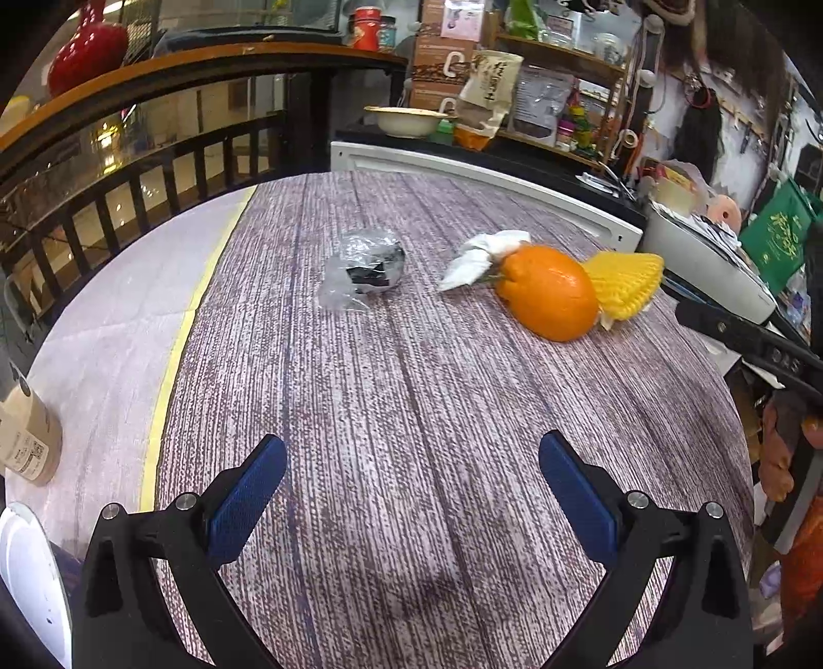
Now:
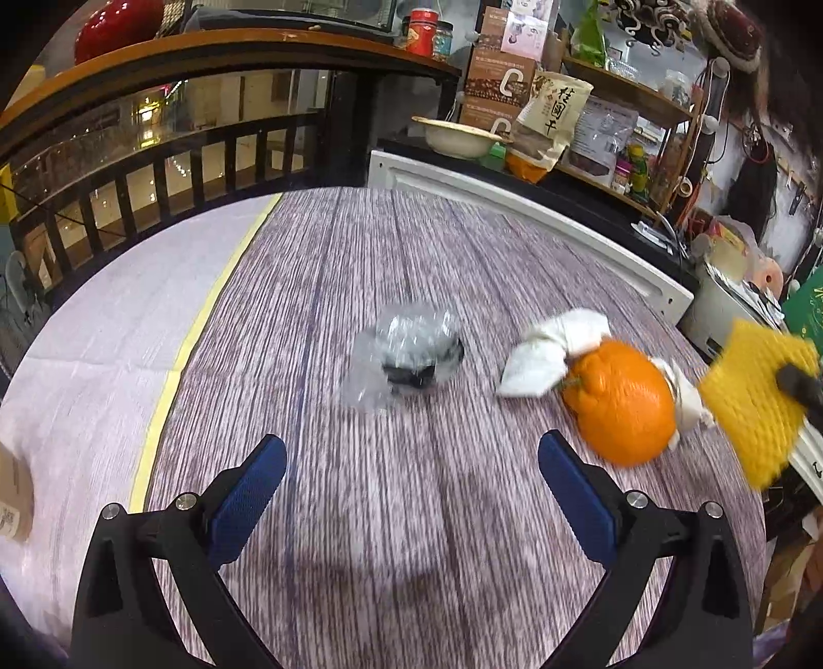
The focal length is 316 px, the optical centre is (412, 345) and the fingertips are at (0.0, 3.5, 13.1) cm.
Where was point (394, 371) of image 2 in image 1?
[355, 271]
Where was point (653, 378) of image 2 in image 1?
[568, 264]
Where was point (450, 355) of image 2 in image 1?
[396, 259]
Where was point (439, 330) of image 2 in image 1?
[384, 240]
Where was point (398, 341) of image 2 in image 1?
[355, 250]
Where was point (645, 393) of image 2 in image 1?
[562, 275]
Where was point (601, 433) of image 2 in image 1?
[530, 312]
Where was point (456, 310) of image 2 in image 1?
[406, 245]
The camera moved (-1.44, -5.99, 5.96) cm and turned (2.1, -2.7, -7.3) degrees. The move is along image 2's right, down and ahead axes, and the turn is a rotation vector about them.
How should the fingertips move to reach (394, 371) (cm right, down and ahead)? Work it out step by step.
Match in image 1: (355, 271)
Lens distortion: small
With the camera's turn undone = (355, 271) rotated by (-2.1, 2.7, 7.3) degrees = (380, 278)
Shift in y = 278 - 371 = -93 px
Pixels from centre = 278 - 345 = -67 px
Depth = (focal length · move down - pixels from centre · move ahead) / shift = (316 · (-5.99) - (-67) · 5.96) / (-93) = (-1892.84 - (-399.32)) / (-93) = -1493.52 / (-93) = 16.1 cm
Right of the camera = (x - centre x) · depth / focal length = (394 - 412) · 16.1 / 316 = -0.9 cm
Down from the camera = (y - centre y) · depth / focal length = (371 - 345) · 16.1 / 316 = 1.3 cm
Offset = (right, down, depth) - fingertips = (-0.9, 1.3, 16.1) - (0.0, 3.5, 13.1) = (-0.9, -2.2, 3.0) cm
Between the fingers? no
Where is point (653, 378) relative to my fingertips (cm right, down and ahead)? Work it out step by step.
Match in image 1: (568, 264)
Lens distortion: too large to triangulate
Depth ≈ 15.6 cm
Right of the camera ≈ 15.2 cm
Down from the camera ≈ 2.0 cm
Offset = (right, down, depth) - fingertips = (15.2, 2.0, 15.6) - (0.0, 3.5, 13.1) = (15.2, -1.5, 2.5) cm
Between the fingers? no
